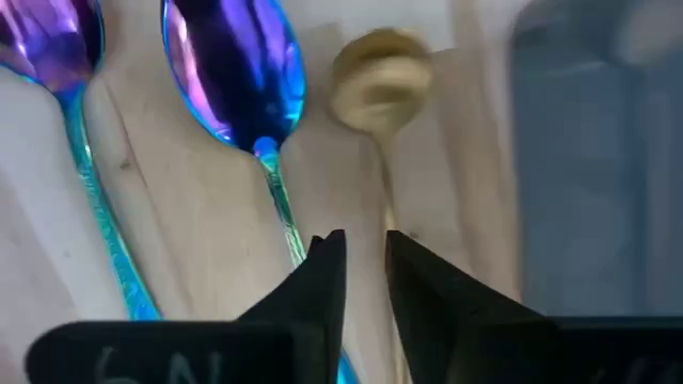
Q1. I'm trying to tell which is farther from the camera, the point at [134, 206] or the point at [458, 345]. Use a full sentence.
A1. Comparing how far the point at [134, 206] and the point at [458, 345] are from the camera, the farther is the point at [134, 206].

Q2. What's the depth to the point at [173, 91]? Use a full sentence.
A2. The point at [173, 91] is at a depth of 12.6 cm.

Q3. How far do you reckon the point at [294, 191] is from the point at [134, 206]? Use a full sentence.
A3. The point at [294, 191] and the point at [134, 206] sit about 6.2 cm from each other.

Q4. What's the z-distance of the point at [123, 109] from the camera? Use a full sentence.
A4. The distance from the camera to the point at [123, 109] is 12.5 cm.

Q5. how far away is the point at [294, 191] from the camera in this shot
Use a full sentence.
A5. The point at [294, 191] has a depth from the camera of 14.2 cm.

